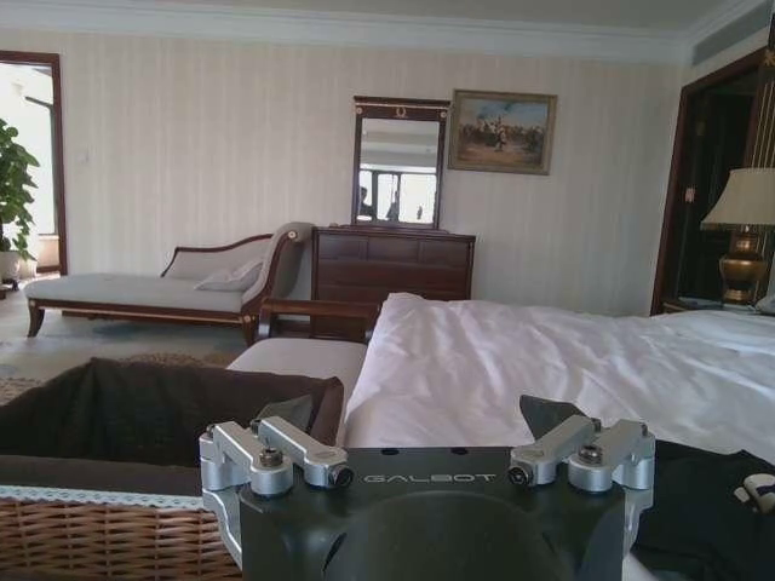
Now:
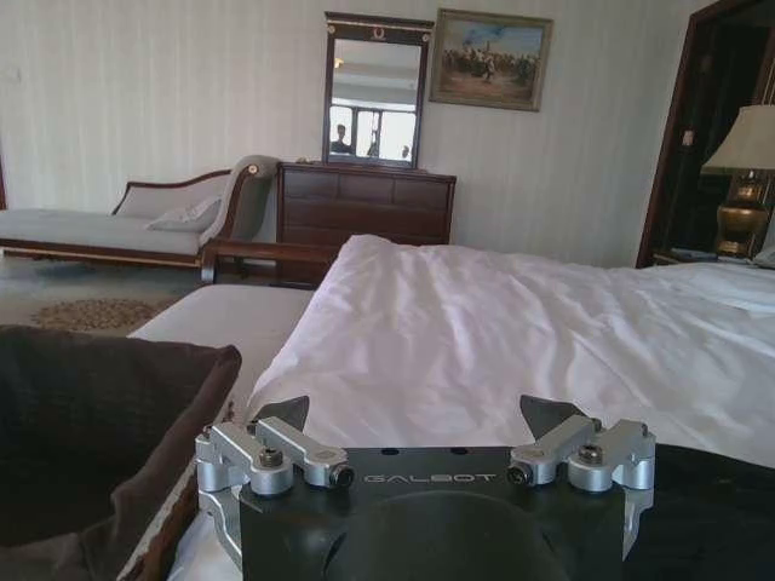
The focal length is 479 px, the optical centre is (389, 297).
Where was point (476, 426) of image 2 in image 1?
[510, 431]
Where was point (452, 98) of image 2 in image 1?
[469, 165]
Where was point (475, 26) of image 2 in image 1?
[486, 103]
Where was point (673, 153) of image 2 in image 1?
[677, 209]
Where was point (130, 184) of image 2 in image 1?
[177, 249]
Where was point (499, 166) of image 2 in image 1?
[514, 225]
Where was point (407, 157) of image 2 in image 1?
[426, 218]
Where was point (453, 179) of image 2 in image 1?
[473, 239]
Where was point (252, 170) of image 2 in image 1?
[291, 235]
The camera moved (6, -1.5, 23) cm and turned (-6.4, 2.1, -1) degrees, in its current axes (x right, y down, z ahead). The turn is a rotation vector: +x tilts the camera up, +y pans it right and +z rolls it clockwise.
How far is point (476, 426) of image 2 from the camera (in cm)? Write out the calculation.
Same point in image 1: (510, 431)
Lens distortion: small
Corrected for the turn = (510, 431) rotated by (6.4, -2.1, 1) degrees = (487, 376)
Shift in y = 376 - 426 = -50 px
Pixels from centre = 376 - 297 = 79 px
Depth = (focal length * move down - pixels from centre * move ahead) / shift = (479 * (-1.5) - 79 * 23) / (-50) = (-718.5 - 1817) / (-50) = -2535.5 / (-50) = 50.7 cm
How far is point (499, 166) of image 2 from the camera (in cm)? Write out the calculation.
Same point in image 1: (514, 225)
Lens distortion: small
Corrected for the turn = (514, 225) rotated by (6.4, -2.1, 1) degrees = (500, 172)
Shift in y = 172 - 166 = 6 px, too small to triangulate
Depth ≈ 343.6 cm
